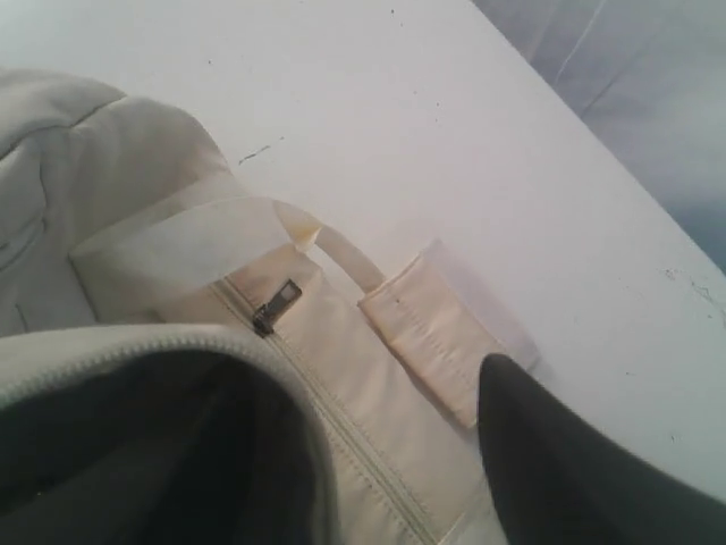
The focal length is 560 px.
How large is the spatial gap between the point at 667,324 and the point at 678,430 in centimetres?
7.5

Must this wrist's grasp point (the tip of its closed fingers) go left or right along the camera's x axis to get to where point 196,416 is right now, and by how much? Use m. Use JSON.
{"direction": "left", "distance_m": 0.028}

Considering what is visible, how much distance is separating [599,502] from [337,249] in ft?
1.08

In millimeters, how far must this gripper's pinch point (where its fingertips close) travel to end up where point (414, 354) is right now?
256

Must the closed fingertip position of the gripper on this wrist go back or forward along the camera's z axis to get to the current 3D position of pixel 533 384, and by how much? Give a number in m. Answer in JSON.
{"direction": "back", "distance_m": 0.021}

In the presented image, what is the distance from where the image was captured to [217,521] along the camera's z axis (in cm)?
9.3

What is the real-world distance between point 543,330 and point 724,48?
0.842 ft

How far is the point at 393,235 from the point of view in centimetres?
41.0

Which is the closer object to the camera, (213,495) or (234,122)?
(213,495)

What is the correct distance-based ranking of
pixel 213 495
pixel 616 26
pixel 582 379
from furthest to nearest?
pixel 616 26 → pixel 582 379 → pixel 213 495

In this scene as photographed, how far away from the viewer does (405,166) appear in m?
0.43

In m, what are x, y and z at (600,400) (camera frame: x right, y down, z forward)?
(0.164, 0.104, 0.387)

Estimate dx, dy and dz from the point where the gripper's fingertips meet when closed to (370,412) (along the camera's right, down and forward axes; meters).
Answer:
(0.003, 0.060, 0.200)

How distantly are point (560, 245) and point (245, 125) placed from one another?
10.11 inches

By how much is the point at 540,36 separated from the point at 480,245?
0.911 ft

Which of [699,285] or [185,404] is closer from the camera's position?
[185,404]

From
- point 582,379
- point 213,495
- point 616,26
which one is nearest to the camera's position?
point 213,495

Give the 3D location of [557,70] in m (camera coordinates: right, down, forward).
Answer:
(0.199, -0.181, 0.575)

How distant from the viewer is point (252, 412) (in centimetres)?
11.4

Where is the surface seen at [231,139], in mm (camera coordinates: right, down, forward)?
(-98, -82, 420)

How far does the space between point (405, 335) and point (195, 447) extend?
30.0 cm

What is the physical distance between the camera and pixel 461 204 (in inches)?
16.84

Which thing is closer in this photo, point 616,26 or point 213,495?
point 213,495

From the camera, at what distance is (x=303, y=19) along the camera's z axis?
47.1 cm

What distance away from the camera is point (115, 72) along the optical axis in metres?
0.43

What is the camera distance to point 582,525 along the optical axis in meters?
0.07

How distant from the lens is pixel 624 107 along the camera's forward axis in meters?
0.53
